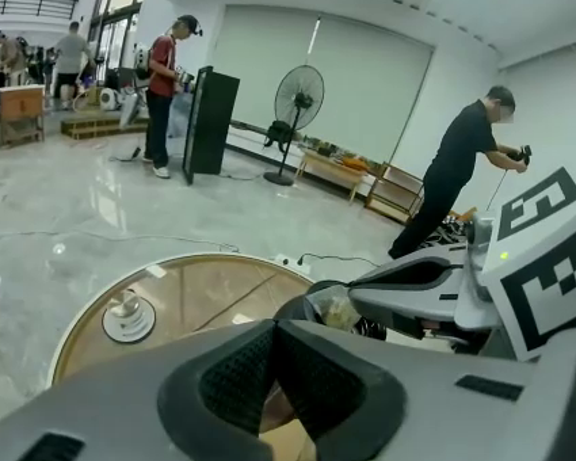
In this image, which is closer: the spot at pixel (258,96) or the spot at pixel (95,275)? Reply in plain English.
Of the spot at pixel (258,96) and the spot at pixel (95,275), nearest the camera position is the spot at pixel (95,275).
depth of the spot at pixel (347,225) relative to the spot at pixel (124,229), how much more
A rough figure will do. Reply in plain English.
Compared with the spot at pixel (124,229), the spot at pixel (347,225) is farther from the lens by 1058 mm.
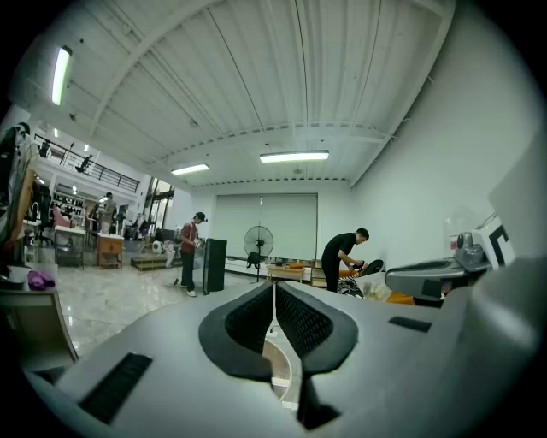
In this image, which is closer: the spot at pixel (367,118) or the spot at pixel (165,244)? Reply in plain English.
Of the spot at pixel (367,118) and the spot at pixel (165,244), nearest the camera position is the spot at pixel (367,118).
depth of the spot at pixel (246,201) relative to the spot at pixel (203,122), how much more
A rough figure will do. Reply in plain English.
Compared with the spot at pixel (203,122), the spot at pixel (246,201) is farther from the lens by 2430 mm.
